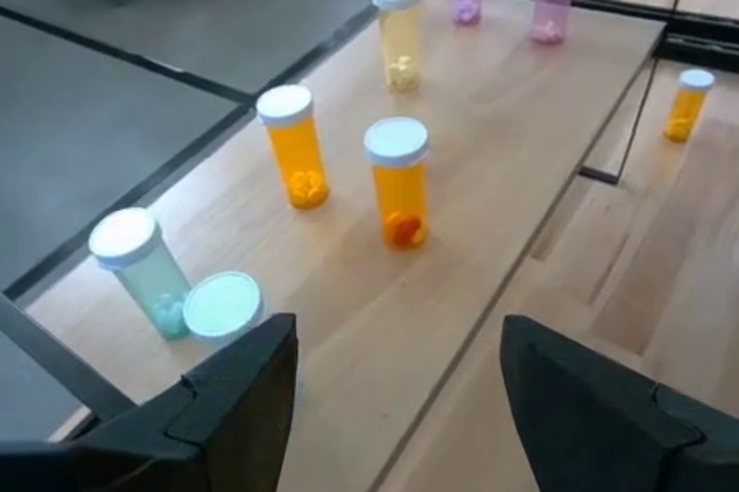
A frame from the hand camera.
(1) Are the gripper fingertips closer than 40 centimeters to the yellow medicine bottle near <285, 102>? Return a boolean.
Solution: True
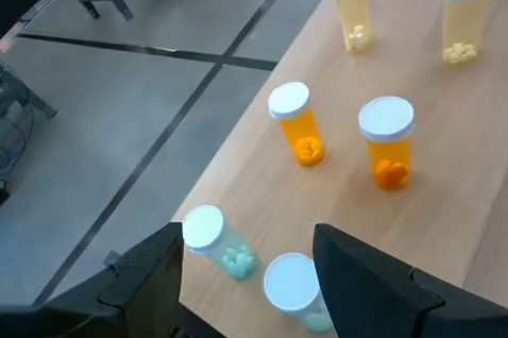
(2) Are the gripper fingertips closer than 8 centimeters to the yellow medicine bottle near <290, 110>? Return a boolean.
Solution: False
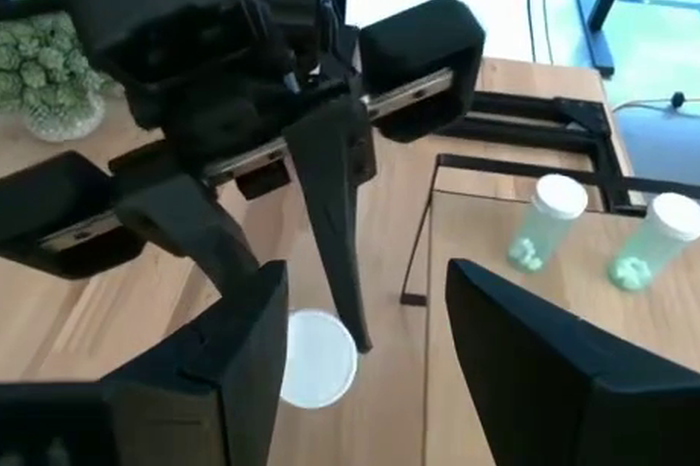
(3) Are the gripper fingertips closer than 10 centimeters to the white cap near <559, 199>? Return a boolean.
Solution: False
